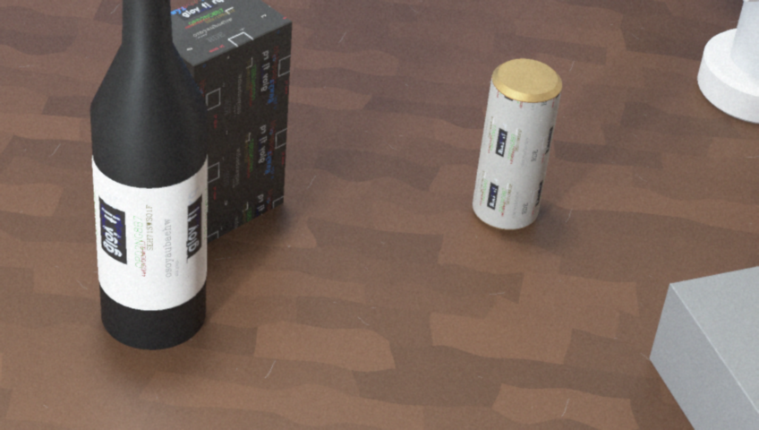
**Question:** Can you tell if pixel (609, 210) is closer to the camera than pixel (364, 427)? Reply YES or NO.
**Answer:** NO

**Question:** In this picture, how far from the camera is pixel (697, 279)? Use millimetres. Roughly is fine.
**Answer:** 1104 millimeters

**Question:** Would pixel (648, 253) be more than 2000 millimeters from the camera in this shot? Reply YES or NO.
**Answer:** NO

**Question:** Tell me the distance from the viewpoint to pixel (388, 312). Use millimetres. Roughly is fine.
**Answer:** 1166 millimeters

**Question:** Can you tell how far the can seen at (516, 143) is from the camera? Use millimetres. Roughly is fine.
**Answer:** 1184 millimeters

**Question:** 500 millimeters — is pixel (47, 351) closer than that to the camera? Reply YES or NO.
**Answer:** NO

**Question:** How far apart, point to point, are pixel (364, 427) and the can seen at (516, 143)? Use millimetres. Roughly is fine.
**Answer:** 253 millimeters

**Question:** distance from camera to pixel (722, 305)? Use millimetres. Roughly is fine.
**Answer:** 1086 millimeters

